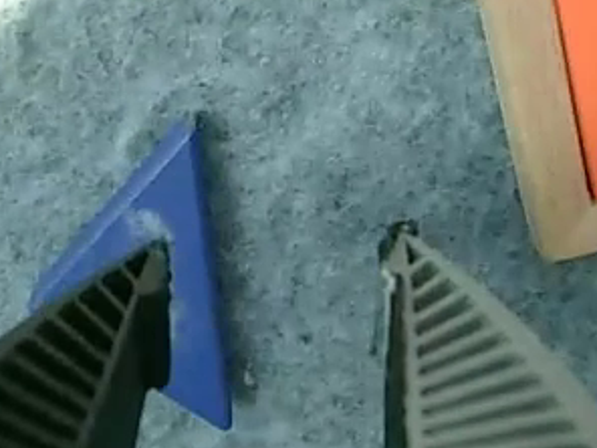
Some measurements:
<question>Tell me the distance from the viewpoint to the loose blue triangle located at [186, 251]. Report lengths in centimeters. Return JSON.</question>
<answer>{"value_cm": 16.2}</answer>
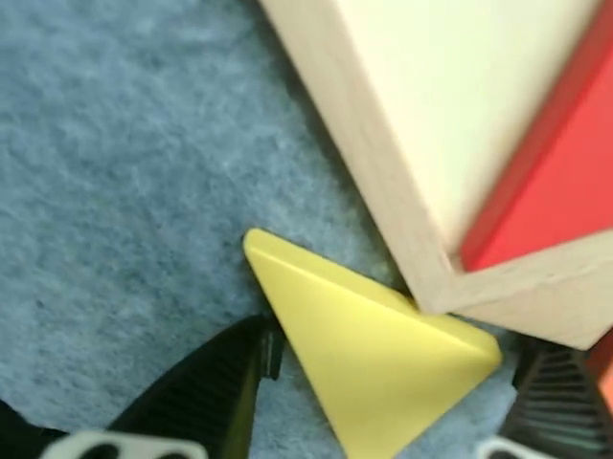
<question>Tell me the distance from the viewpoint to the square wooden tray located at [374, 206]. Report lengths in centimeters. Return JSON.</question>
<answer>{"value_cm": 8.2}</answer>
